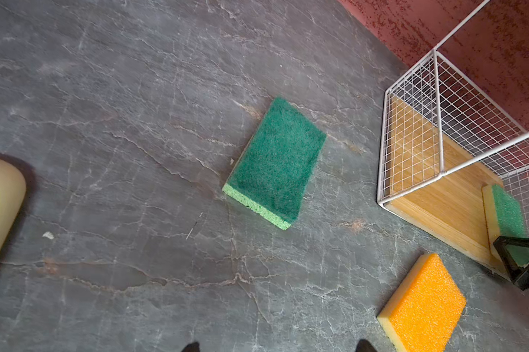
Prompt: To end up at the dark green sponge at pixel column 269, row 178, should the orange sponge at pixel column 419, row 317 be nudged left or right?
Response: left

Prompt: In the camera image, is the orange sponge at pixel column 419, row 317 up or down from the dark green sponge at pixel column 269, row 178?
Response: down

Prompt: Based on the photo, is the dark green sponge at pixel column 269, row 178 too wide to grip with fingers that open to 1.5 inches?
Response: yes

